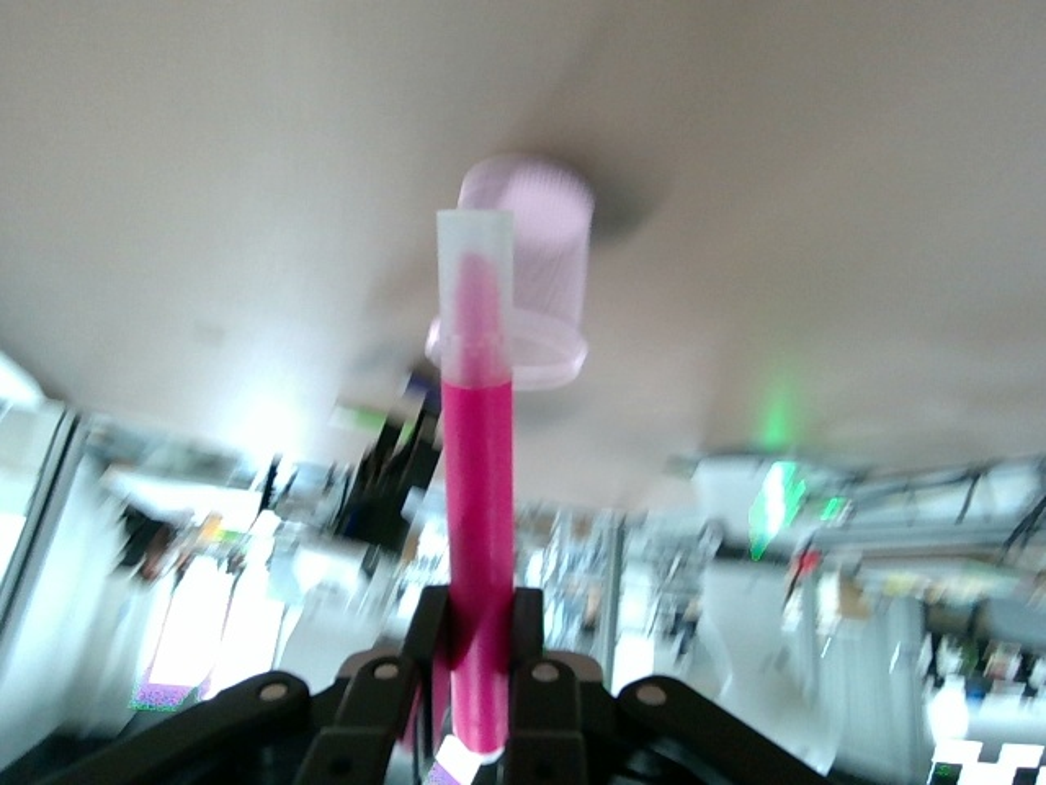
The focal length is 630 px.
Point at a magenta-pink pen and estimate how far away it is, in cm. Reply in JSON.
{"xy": [474, 236], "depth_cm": 12.6}
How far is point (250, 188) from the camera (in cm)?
39.1
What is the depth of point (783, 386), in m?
0.602
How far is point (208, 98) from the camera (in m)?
0.319
